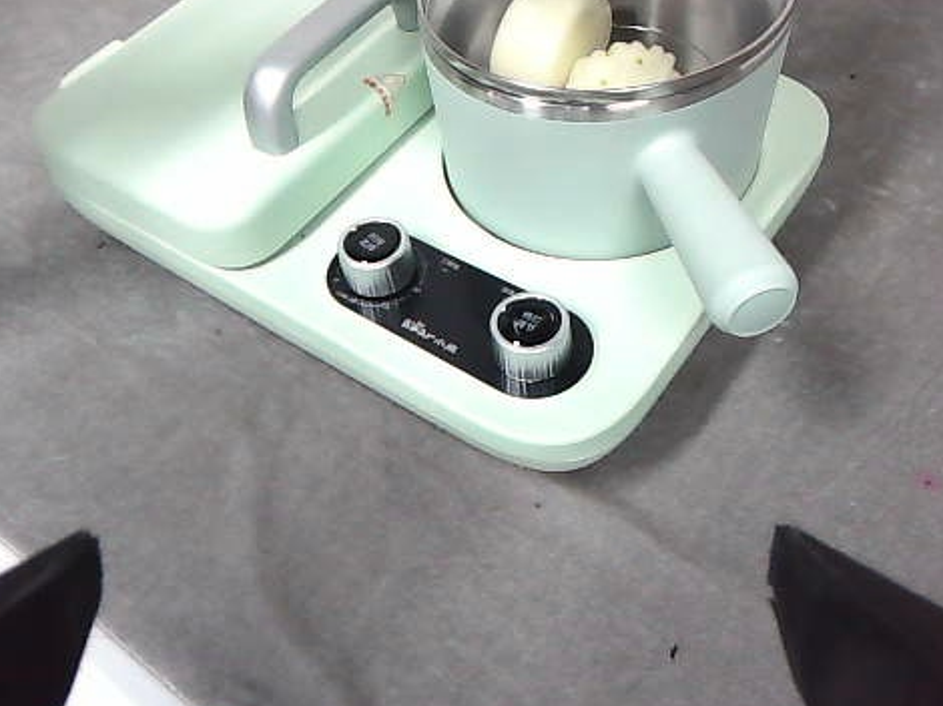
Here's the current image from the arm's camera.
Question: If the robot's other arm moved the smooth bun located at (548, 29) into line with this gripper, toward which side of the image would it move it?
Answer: Left

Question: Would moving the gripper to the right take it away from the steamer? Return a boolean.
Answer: False

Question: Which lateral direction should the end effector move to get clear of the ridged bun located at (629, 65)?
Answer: Left

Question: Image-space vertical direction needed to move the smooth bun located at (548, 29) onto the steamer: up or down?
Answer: Down

